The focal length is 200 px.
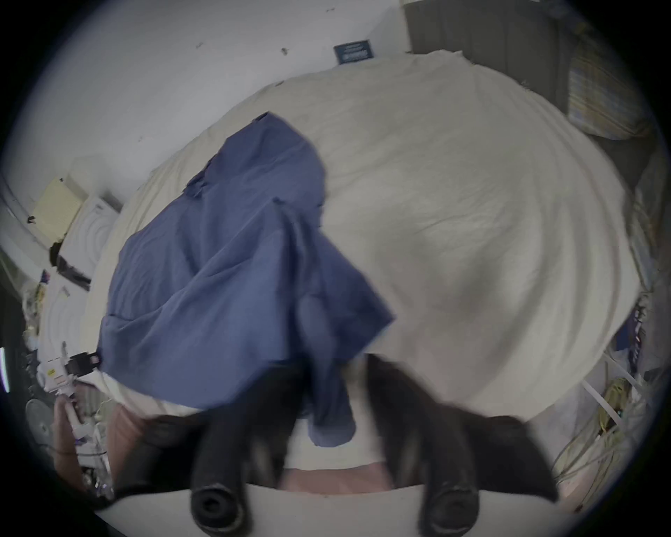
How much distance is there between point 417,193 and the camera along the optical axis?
0.162 m

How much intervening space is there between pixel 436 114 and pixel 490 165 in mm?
123

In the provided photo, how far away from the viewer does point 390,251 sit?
14.8cm

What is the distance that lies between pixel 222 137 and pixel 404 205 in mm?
563

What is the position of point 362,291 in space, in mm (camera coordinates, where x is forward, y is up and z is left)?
(135, -15, -19)

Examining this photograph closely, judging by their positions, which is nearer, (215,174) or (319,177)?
(319,177)

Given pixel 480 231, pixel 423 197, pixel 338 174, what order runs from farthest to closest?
pixel 338 174, pixel 423 197, pixel 480 231

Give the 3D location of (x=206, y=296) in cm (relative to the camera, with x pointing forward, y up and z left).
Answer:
(16.7, -2.7, 12.7)

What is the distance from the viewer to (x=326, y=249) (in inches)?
6.13

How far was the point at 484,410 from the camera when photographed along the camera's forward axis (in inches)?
3.29

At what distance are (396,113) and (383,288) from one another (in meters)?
0.263

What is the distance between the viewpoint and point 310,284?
144 mm

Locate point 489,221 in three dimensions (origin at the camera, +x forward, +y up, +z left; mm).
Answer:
(129, 39, -128)

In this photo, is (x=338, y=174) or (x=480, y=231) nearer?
(x=480, y=231)

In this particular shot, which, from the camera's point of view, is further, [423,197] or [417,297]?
[423,197]

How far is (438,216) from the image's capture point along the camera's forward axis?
0.147m

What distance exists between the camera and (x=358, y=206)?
0.574 ft

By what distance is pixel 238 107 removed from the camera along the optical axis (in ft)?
2.081

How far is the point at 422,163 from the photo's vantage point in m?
0.175

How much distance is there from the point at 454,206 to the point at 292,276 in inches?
5.83

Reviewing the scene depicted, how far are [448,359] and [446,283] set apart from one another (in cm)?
5.2

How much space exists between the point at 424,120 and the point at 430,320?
25.5 centimetres

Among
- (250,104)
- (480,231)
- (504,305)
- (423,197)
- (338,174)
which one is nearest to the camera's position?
(504,305)
